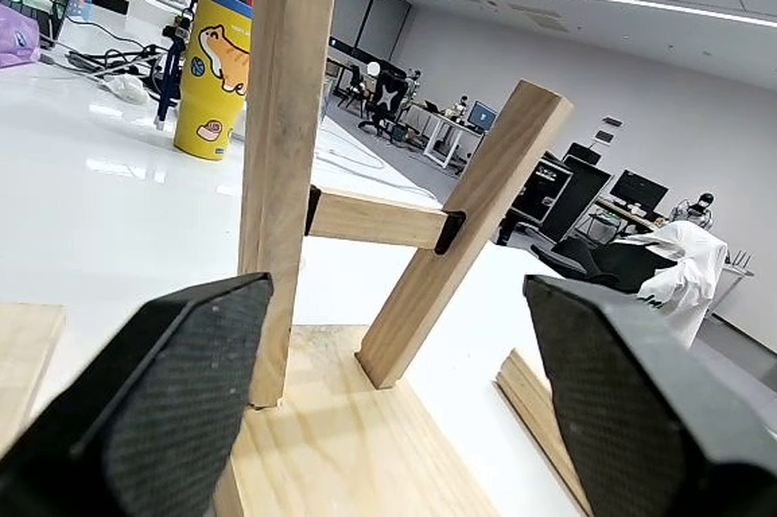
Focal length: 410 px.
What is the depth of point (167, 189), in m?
0.45
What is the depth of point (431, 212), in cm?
24.3
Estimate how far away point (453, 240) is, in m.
0.26
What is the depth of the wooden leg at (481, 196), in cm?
26.0
